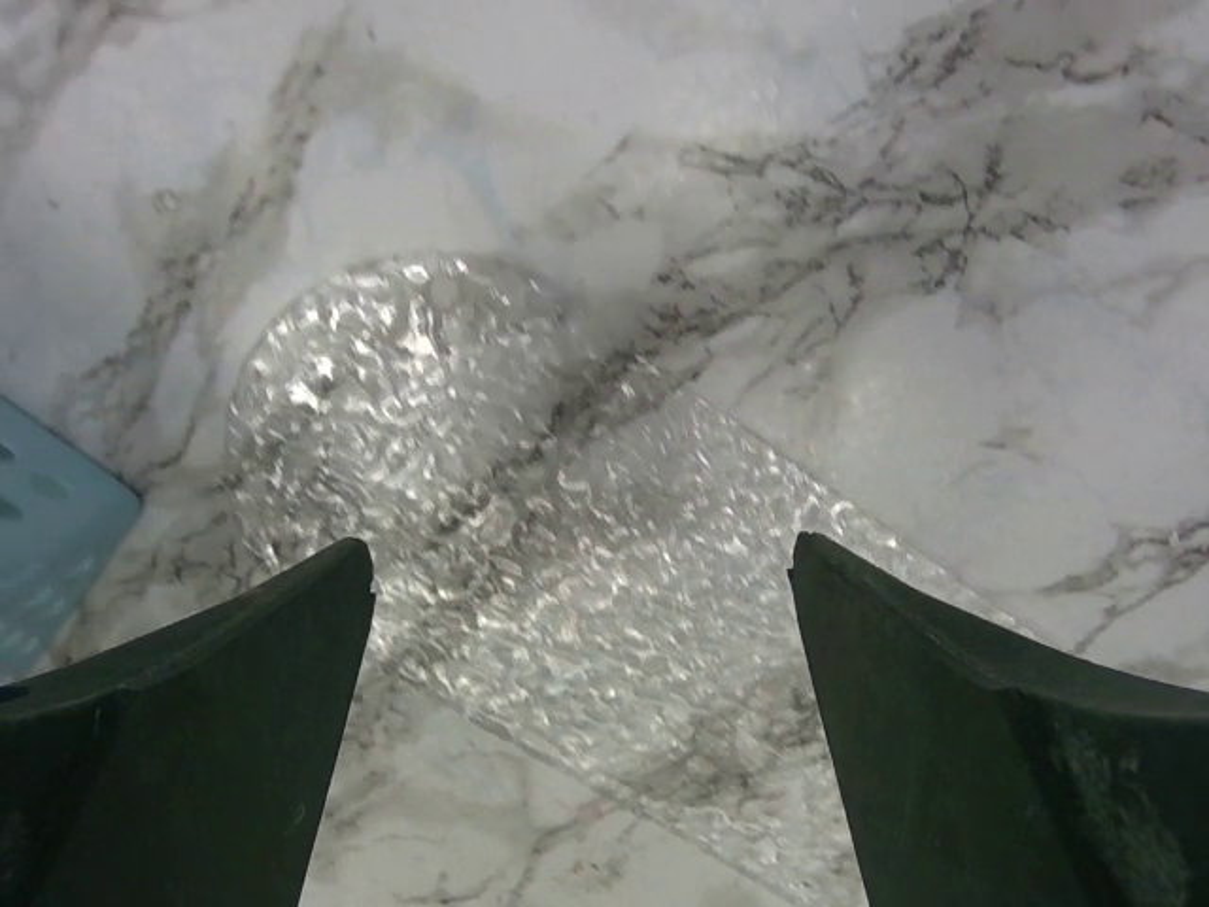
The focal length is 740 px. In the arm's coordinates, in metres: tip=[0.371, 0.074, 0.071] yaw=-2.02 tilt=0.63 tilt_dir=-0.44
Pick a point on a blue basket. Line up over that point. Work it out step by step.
Blue basket: at (68, 514)
Where the gripper would land: (592, 481)
Gap right in the picture ≈ -0.126 m
Gap up in the picture ≈ 0.001 m
Picture right, in the arm's axes = (cos(yaw), sin(yaw)) = (cos(-2.02), sin(-2.02)) = (-0.434, -0.901)
Picture up, in the arm's axes = (-sin(yaw), cos(yaw)) = (0.901, -0.434)
Move = gap right * picture right + gap up * picture up = -0.126 * (-0.434, -0.901) + 0.001 * (0.901, -0.434) = (0.056, 0.113) m
Target = tip + move = (0.371, 0.074) + (0.056, 0.113) = (0.427, 0.187) m
Distance to move = sqrt(0.056^2 + 0.113^2) = 0.126 m
Already lined up (within 0.02 m)? 0.126 >= 0.02, so no
